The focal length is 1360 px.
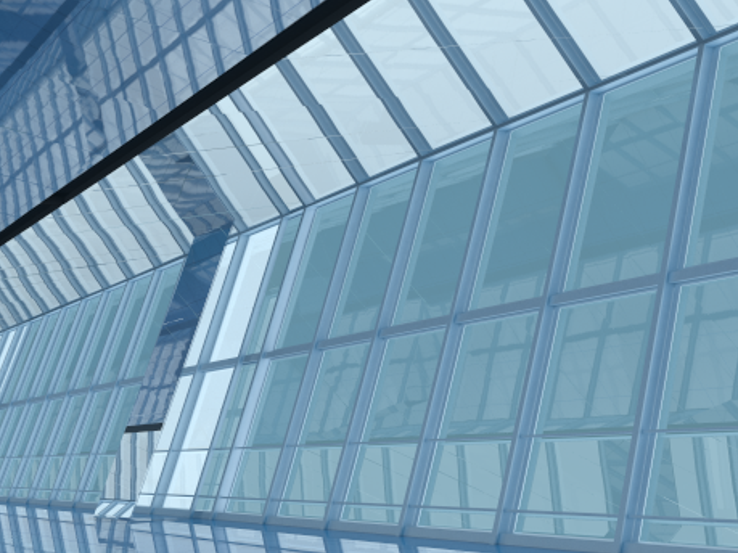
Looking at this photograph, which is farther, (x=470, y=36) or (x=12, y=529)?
(x=12, y=529)

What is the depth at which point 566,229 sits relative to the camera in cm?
1431

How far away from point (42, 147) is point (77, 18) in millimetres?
3978

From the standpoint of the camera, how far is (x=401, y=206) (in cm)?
4203

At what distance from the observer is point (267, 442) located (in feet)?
130

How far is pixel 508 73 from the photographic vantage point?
12603 millimetres

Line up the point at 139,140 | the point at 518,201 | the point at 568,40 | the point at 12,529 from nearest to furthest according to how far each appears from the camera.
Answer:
the point at 568,40 < the point at 139,140 < the point at 12,529 < the point at 518,201

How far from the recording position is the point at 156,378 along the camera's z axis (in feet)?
73.5

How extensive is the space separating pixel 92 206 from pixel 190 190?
3.83ft

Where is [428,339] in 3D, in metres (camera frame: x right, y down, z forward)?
(1.67, 1.64, 39.37)

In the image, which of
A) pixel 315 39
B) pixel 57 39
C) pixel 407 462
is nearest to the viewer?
pixel 315 39

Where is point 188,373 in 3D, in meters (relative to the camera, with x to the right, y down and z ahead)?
(-2.63, 1.32, 21.34)

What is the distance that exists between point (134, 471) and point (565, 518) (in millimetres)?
20551

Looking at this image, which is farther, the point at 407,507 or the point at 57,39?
the point at 407,507

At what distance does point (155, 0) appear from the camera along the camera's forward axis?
30.6 ft

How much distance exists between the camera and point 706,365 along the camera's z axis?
4358cm

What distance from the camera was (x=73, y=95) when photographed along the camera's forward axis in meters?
11.9

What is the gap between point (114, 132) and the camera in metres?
12.8

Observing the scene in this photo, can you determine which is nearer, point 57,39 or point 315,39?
point 315,39

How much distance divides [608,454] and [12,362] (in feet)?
54.9

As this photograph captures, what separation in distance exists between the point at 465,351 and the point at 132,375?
45.3ft

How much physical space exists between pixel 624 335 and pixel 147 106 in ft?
105

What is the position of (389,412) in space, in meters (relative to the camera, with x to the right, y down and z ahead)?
(0.60, 3.45, 38.50)
